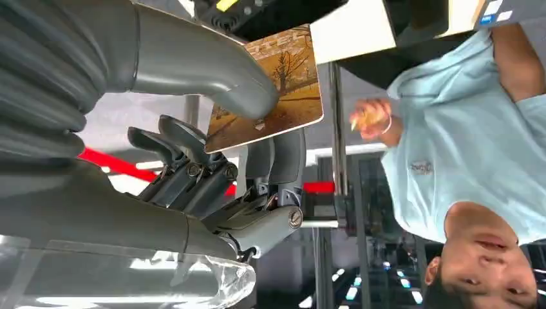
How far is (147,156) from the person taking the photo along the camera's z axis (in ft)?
10.79

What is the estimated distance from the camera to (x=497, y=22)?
1.454 ft

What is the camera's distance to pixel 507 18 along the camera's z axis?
0.44 meters

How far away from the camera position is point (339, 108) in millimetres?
1437

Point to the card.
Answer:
[297,96]

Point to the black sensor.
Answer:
(257,15)

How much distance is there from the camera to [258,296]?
3490mm
